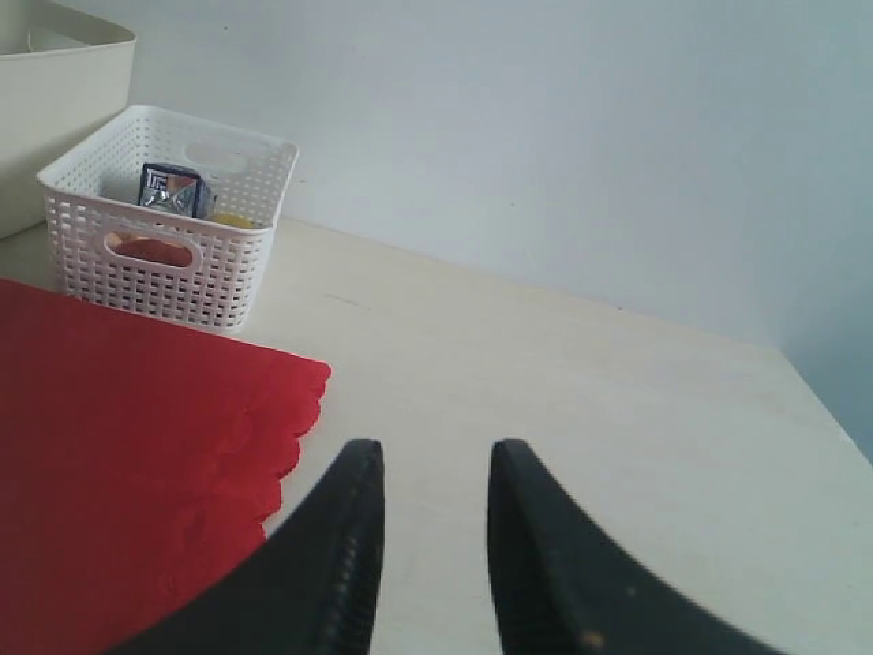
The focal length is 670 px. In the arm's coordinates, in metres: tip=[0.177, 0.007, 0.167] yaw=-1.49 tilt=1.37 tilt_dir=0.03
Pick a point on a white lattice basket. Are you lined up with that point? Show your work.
White lattice basket: pixel (165, 261)
Where the gripper would land if it went straight down: below the image
Offset right in the image ≈ -0.138 m
Offset up in the image ≈ 0.313 m
Image right, in the arm's axes = (cos(yaw), sin(yaw)) = (cos(-1.49), sin(-1.49)) = (0.081, -0.997)
Image up, in the arm's axes = (-sin(yaw), cos(yaw)) = (0.997, 0.081)
Move = offset right · image right + offset up · image up = -0.138 · (0.081, -0.997) + 0.313 · (0.997, 0.081) = (0.301, 0.163) m
Goal = tip + move = (0.177, 0.007) + (0.301, 0.163) = (0.478, 0.170) m
Length of the move = √(0.301² + 0.163²) = 0.342 m
Lined up (within 0.02 m)? 0.342 ≥ 0.02, so no
